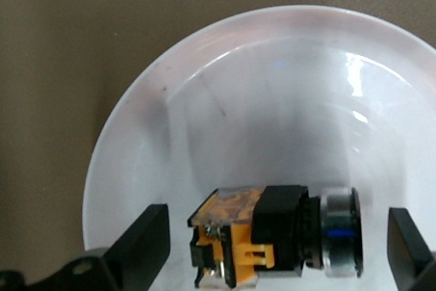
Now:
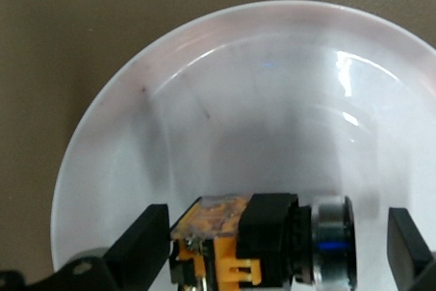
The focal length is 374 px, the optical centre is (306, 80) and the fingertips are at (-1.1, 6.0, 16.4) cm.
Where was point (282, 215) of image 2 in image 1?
[293, 205]
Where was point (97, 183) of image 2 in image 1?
[123, 176]
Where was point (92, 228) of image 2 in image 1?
[119, 218]
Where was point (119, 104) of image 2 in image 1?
[143, 103]
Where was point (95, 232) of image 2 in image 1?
[121, 221]
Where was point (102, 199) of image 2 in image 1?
[128, 191]
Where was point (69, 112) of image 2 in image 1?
[98, 109]
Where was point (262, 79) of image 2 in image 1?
[274, 79]
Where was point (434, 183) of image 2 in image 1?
out of view
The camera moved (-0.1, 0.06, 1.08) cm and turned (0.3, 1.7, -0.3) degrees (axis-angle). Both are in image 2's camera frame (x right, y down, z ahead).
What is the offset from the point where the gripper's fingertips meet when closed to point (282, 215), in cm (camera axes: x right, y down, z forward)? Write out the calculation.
Match in image 1: (293, 205)
Lens distortion: small
With the camera's turn undone = (293, 205) rotated by (-0.3, -1.7, 0.3) degrees = (281, 207)
Shift in y = 207 - 215 = -8 px, too small to triangulate
Depth ≈ 13.6 cm
Right of the camera = (x - centre x) · depth / focal length = (282 - 306) · 13.6 / 374 = -0.9 cm
Down from the camera = (y - centre y) · depth / focal length = (215 - 80) · 13.6 / 374 = 4.9 cm
From the fingertips = (right, down, depth) - fingertips = (-0.9, 4.9, 13.6) - (-1.1, 6.0, 16.4) = (0.2, -1.1, -2.8) cm
Would closing now pinch that exact spot? maybe
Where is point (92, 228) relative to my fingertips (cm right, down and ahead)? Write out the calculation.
Match in image 1: (119, 218)
Lens distortion: small
With the camera's turn undone = (119, 218) rotated by (-0.3, -1.7, 0.3) degrees = (104, 221)
Shift in x = 104 - 92 = 12 px
Pixels from centre = 104 - 306 = -202 px
Depth = (focal length · move right - pixels from centre · move ahead) / shift = (374 · (-0.1) - (-202) · 1.08) / 12 = (-37.4 - (-218.16)) / 12 = 180.76 / 12 = 15.1 cm
Right of the camera = (x - centre x) · depth / focal length = (92 - 306) · 15.1 / 374 = -8.6 cm
Down from the camera = (y - centre y) · depth / focal length = (228 - 80) · 15.1 / 374 = 6.0 cm
From the fingertips = (right, down, depth) - fingertips = (-8.6, 6.0, 15.1) - (-1.1, 6.0, 16.4) = (-7.5, 0.0, -1.3) cm
Would closing now pinch that exact spot? no
